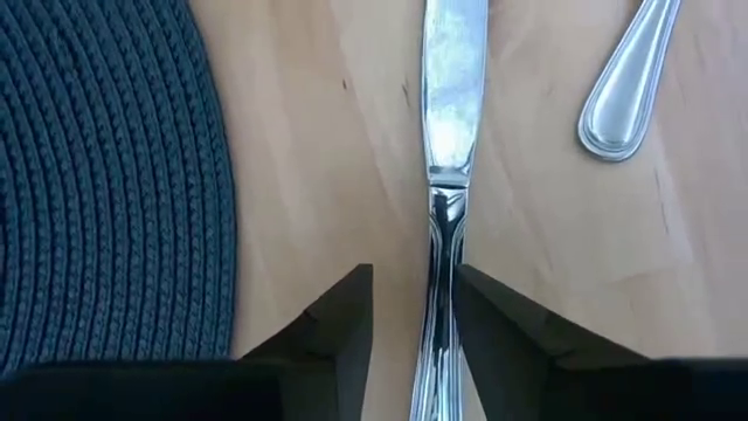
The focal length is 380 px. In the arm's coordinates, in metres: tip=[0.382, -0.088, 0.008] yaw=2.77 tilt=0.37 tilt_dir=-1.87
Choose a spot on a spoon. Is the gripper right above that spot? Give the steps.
Spoon: at (625, 87)
Where the gripper would land: (411, 272)
Error right in the picture ≈ 0.066 m
Error up in the picture ≈ 0.058 m
Picture right, in the arm's axes = (cos(yaw), sin(yaw)) = (cos(2.77), sin(2.77)) = (-0.932, 0.363)
Picture up, in the arm's axes = (-sin(yaw), cos(yaw)) = (-0.363, -0.932)
Move = error right × picture right + error up × picture up = 0.066 × (-0.932, 0.363) + 0.058 × (-0.363, -0.932) = (-0.083, -0.030) m
Goal = tip + move = (0.382, -0.088) + (-0.083, -0.030) = (0.299, -0.118) m
Distance to move = √((-0.083)² + (-0.030)²) = 0.088 m
Lined up (within 0.02 m)? 0.088 ≥ 0.02, so no
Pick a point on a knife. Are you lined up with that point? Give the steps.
Knife: at (444, 140)
Where the gripper would land: (411, 272)
Error right in the picture ≈ 0.010 m
Error up in the picture ≈ 0.041 m
Picture right, in the arm's axes = (cos(yaw), sin(yaw)) = (cos(2.77), sin(2.77)) = (-0.932, 0.363)
Picture up, in the arm's axes = (-sin(yaw), cos(yaw)) = (-0.363, -0.932)
Move = error right × picture right + error up × picture up = 0.010 × (-0.932, 0.363) + 0.041 × (-0.363, -0.932) = (-0.024, -0.035) m
Goal = tip + move = (0.382, -0.088) + (-0.024, -0.035) = (0.358, -0.123) m
Distance to move = √((-0.024)² + (-0.035)²) = 0.042 m
Lined up (within 0.02 m)? 0.042 ≥ 0.02, so no
